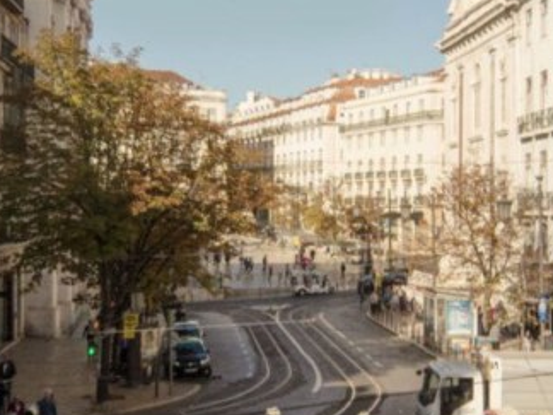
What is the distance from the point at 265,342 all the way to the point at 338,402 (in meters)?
16.8

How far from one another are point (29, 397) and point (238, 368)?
10849mm

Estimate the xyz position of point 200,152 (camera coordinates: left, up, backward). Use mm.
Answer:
(2569, 1847, -37773)

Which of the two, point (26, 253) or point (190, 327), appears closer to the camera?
point (26, 253)

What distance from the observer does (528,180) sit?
51381mm

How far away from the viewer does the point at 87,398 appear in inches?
1476

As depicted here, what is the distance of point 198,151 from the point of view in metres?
37.7

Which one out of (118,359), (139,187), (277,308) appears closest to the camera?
(139,187)

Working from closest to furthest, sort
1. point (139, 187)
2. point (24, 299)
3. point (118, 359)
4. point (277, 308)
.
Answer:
point (139, 187)
point (118, 359)
point (24, 299)
point (277, 308)

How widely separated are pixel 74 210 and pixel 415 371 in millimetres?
15693

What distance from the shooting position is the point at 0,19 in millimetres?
48906

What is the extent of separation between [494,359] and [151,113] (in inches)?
578

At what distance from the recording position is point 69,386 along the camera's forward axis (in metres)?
39.9

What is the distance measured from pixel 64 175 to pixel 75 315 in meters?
27.5

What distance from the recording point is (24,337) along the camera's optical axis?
54.7 metres

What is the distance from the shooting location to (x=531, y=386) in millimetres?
27747

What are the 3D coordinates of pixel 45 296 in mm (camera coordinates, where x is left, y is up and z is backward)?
(11384, -4406, -54866)

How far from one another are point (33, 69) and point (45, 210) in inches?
771

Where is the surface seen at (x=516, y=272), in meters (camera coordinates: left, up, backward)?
(-9.96, -2.70, -45.19)

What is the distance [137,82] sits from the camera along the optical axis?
3713cm

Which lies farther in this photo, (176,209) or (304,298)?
(304,298)

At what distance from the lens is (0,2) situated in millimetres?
48290

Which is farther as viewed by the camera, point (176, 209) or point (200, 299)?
point (200, 299)
